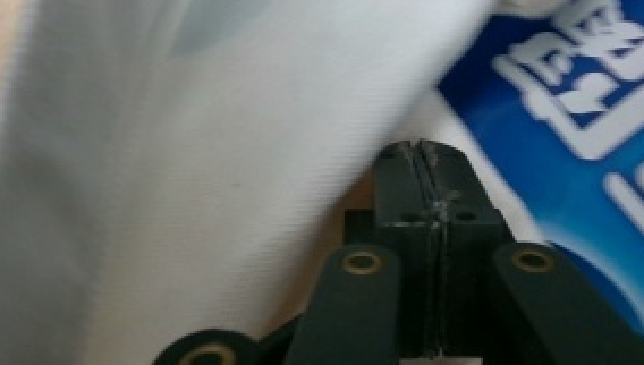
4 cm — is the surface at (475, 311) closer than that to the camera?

No

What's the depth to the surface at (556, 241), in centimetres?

The depth is 10.9 cm.

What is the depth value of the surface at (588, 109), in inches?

That's 4.3 in.

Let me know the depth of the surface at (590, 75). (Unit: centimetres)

11.0 cm from the camera.

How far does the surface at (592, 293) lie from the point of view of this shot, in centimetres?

Roughly 6.1 cm from the viewpoint.

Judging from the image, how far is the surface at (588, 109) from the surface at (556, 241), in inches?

I get 1.3 in.

